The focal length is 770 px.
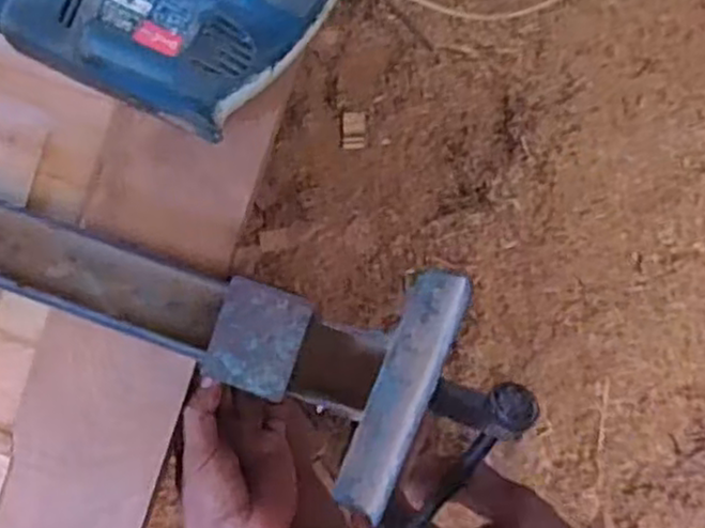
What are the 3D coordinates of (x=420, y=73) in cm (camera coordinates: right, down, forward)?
(10.8, -32.6, 134.1)

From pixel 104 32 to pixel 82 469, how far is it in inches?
10.82

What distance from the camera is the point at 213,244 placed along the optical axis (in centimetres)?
48.5

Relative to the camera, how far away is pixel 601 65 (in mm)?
1339

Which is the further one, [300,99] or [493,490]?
[300,99]

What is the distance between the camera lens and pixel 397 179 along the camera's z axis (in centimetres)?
135.0

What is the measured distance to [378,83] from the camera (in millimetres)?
1342

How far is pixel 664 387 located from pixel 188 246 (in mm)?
1095

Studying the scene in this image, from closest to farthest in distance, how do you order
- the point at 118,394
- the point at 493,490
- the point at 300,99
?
the point at 118,394, the point at 493,490, the point at 300,99

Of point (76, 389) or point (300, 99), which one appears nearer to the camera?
point (76, 389)

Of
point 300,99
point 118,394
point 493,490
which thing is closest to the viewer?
point 118,394

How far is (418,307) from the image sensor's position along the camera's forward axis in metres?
0.455

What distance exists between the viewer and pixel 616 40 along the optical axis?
134.3 centimetres

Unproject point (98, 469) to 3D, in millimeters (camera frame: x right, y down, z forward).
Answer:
(-166, 133, 485)

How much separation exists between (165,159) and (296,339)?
0.147m

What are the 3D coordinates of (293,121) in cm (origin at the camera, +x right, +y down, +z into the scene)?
(-10.8, -24.5, 131.6)

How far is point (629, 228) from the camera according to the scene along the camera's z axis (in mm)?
1355

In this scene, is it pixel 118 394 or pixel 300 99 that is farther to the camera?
pixel 300 99

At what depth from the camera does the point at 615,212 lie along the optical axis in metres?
1.352

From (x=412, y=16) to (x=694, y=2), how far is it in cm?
46.4

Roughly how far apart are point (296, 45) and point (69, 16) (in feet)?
0.425

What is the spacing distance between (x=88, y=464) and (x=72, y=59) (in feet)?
0.838

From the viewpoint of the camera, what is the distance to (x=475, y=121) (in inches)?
52.91
